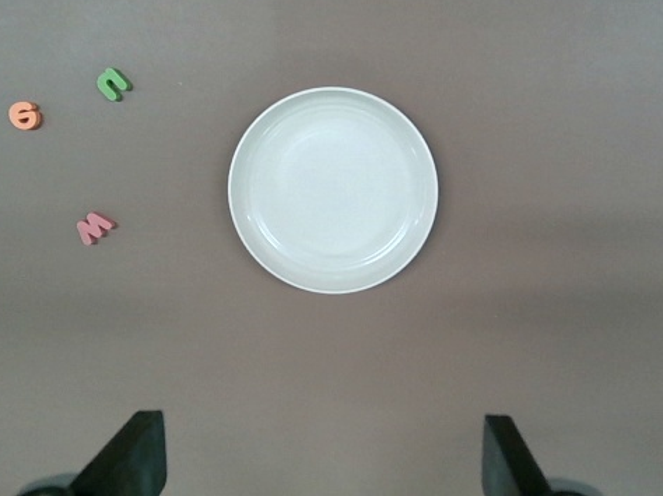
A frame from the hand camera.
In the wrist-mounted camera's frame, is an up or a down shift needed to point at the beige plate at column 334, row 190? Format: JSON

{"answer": "up"}

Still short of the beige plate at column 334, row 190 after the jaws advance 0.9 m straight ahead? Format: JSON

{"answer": false}

